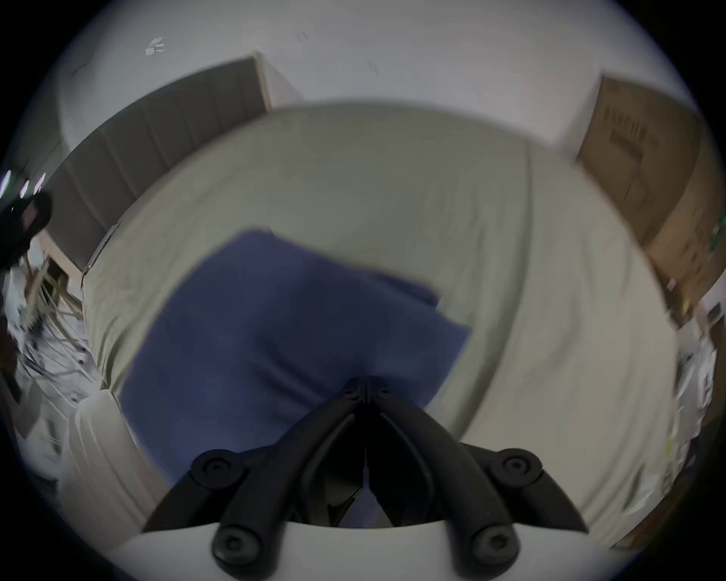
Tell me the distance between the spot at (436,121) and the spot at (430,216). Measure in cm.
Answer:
The spot at (430,216) lies at a distance from the spot at (436,121) of about 45 centimetres.
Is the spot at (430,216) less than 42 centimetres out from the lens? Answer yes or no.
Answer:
Yes.
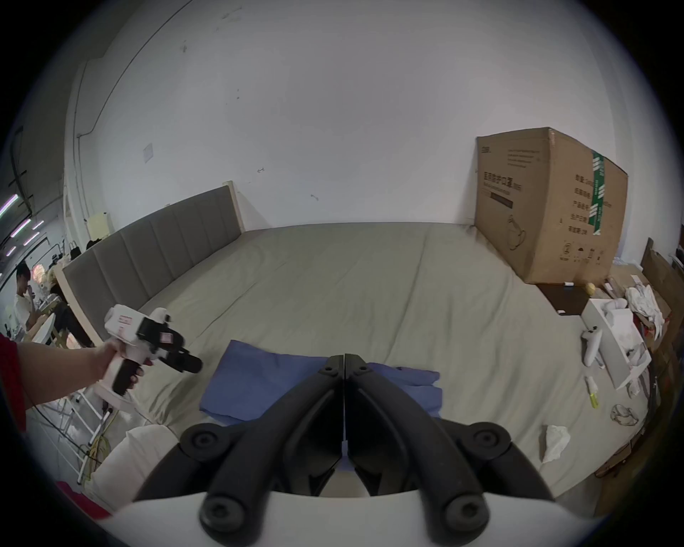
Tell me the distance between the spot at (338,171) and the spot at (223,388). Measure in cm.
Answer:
The spot at (223,388) lies at a distance from the spot at (338,171) of about 108 centimetres.
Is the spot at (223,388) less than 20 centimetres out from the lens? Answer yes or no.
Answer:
No.
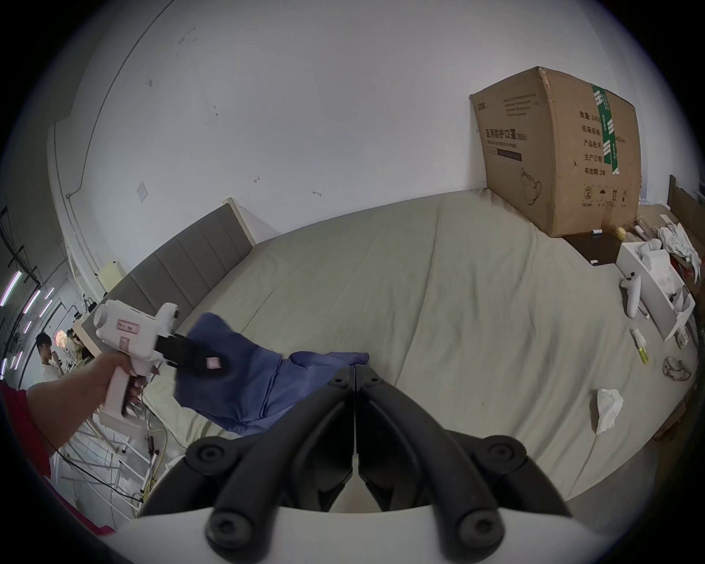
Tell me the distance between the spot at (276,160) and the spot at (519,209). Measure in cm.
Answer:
The spot at (519,209) lies at a distance from the spot at (276,160) of about 121 centimetres.
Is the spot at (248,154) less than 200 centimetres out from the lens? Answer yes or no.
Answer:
Yes.
